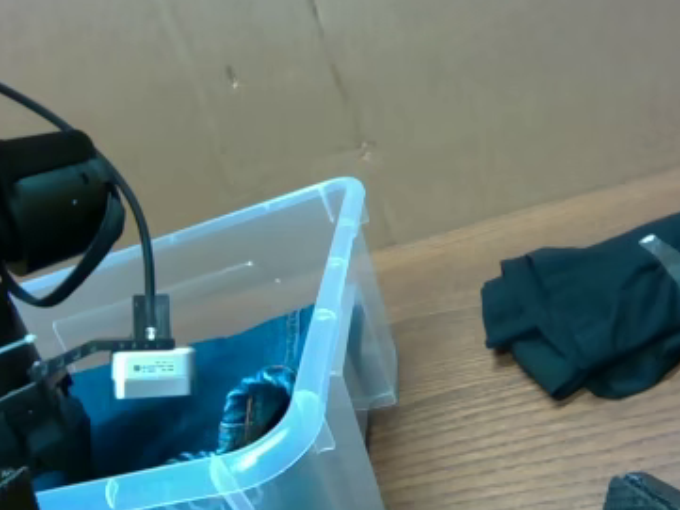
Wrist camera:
Q1. how far away is the spot at column 584, row 83 from the camera in this shot
I need it in cm. A rough figure will do. Number only.
A1. 56

Q2. Which is closer: the spot at column 228, row 172, the spot at column 422, row 441?
A2. spot at column 422, row 441

Q3. How far is the spot at column 677, row 302 from where the picture was taken, in cm? A rough figure will do. Number only.
A3. 35

Q4. In this image, is the spot at column 437, row 211 over 30 cm away from the camera? (yes/no)
A4. Yes.

Q5. Give an estimate of the distance between the spot at column 677, row 302 and the spot at column 422, row 441. I need it in cm. A rough figure will do. Number only.
A5. 17

Q6. Need the closer of the spot at column 294, row 91 and the spot at column 630, row 298 to the camera.
A6. spot at column 630, row 298

